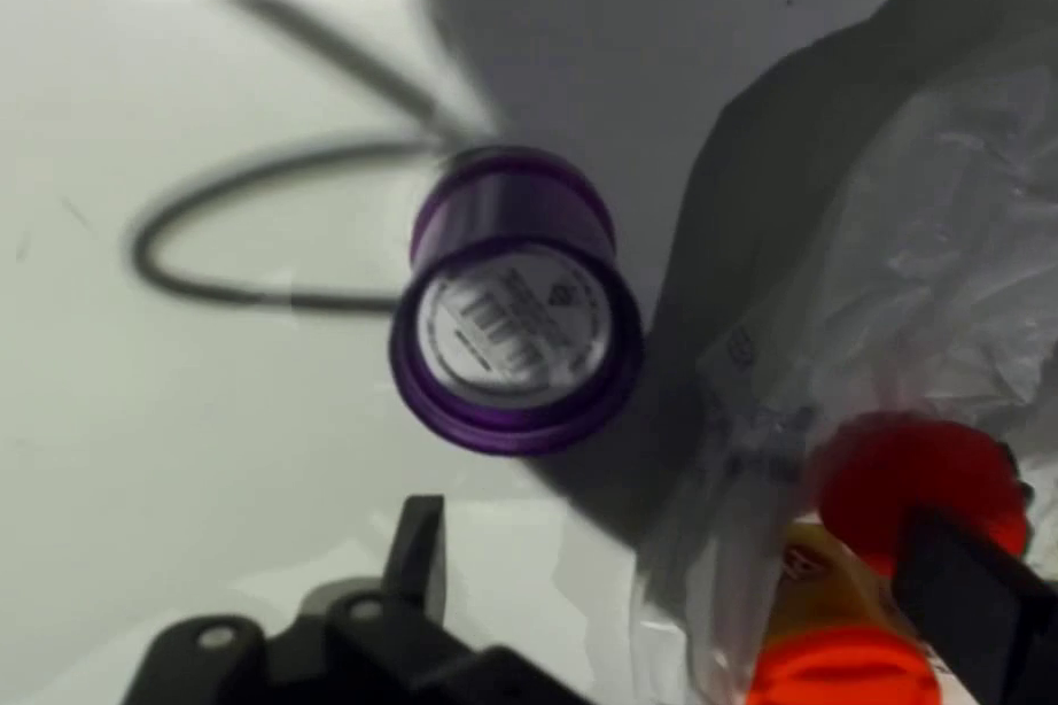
Operator: Am I right that the round barcode label is wider than 60 millimeters? Yes or no?
Robot: No.
